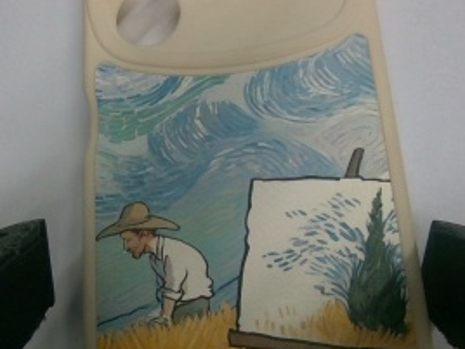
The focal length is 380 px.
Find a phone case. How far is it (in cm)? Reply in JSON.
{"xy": [255, 308], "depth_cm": 9.2}
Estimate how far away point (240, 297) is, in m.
0.093
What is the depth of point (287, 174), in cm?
9.7
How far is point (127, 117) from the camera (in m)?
0.105
